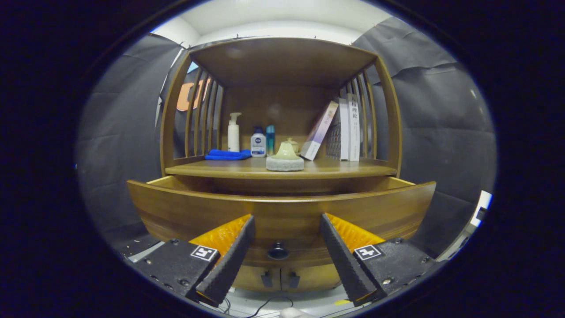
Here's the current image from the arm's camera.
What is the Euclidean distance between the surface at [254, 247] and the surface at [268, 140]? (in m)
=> Approximately 0.47 m.
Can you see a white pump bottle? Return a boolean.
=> True
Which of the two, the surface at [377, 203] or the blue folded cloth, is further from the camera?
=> The blue folded cloth.
